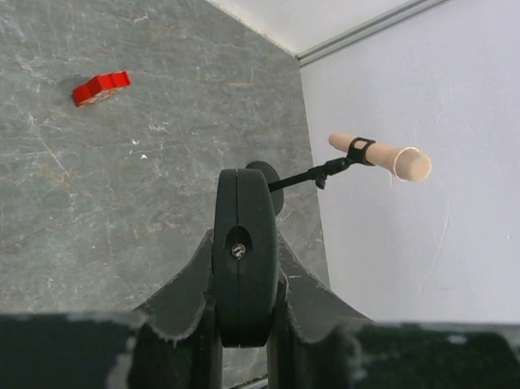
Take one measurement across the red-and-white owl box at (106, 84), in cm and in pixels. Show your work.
Physical size ≈ 7.4 cm
Edge pixels: (74, 100), (127, 74)
Apparent size = √((127 - 74)² + (100 - 74)²) = 59 px
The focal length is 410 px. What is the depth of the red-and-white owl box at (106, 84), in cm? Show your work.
Distance = focal length × physical size / apparent size = 410 × 7.4 / 59 = 51.4 cm
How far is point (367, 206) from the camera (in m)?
0.944
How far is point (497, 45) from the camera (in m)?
0.816
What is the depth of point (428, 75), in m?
0.897
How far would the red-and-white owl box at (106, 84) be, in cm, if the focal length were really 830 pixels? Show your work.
Distance = focal length × physical size / apparent size = 830 × 7.4 / 59 = 104.1 cm
